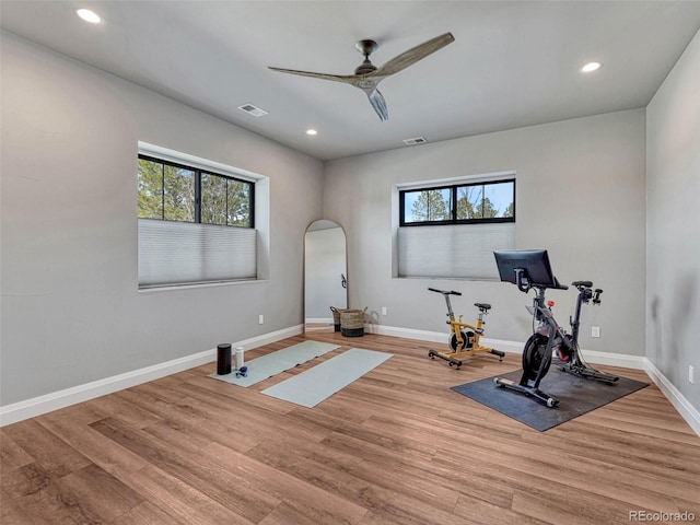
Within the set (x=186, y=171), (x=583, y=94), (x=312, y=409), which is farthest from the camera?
(x=186, y=171)

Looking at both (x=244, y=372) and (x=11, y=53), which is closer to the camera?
(x=11, y=53)

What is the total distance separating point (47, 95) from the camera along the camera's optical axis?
8.81ft

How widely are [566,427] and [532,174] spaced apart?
10.00 ft

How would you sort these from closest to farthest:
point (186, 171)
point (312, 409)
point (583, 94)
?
point (312, 409)
point (583, 94)
point (186, 171)

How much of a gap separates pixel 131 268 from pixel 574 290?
193 inches

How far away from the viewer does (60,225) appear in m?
2.75

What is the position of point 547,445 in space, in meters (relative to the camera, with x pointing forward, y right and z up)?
(2.22, 1.31, -1.21)

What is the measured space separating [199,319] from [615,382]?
14.5ft

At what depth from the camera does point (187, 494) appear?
176 cm

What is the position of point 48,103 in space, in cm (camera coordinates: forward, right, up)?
(270, -243, 128)

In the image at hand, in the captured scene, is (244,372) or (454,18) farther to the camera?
(244,372)

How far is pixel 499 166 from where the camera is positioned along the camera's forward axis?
14.7 feet

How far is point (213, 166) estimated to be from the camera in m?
4.21

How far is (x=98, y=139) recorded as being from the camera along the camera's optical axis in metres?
3.00

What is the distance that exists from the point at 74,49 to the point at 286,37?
1.74 meters

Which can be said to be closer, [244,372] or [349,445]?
[349,445]

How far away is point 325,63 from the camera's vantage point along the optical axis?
288 centimetres

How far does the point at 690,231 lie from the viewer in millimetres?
2545

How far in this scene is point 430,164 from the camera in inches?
195

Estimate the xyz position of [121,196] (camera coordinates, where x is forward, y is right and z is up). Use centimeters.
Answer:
(316, -215, 62)

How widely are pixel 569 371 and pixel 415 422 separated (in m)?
2.15

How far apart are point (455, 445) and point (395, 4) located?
2.93 meters
